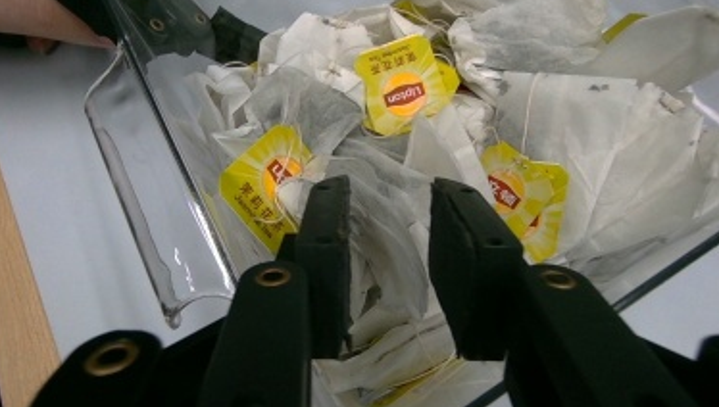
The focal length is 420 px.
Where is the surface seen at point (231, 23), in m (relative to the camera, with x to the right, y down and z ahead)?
(-0.057, -0.080, 0.183)

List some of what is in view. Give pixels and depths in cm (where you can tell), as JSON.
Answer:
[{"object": "tea bag", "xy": [373, 208], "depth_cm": 10.8}, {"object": "clear box", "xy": [143, 208]}]

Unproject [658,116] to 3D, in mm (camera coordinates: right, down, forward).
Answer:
(93, -27, 129)

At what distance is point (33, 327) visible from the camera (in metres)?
0.168

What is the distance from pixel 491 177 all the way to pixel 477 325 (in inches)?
3.12

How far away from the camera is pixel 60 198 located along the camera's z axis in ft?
0.622

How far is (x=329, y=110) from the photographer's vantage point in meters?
0.137

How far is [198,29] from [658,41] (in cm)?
16.6

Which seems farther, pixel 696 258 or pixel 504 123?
pixel 696 258

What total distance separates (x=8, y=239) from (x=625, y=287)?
0.272m

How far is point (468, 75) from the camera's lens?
0.500 feet

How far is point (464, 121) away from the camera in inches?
5.89

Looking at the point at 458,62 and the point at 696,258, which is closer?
the point at 458,62

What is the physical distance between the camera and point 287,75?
134mm

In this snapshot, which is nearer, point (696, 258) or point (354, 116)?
point (354, 116)

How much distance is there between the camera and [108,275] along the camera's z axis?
176 millimetres

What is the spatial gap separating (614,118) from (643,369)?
9.6 centimetres

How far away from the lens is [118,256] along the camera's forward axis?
0.589 feet
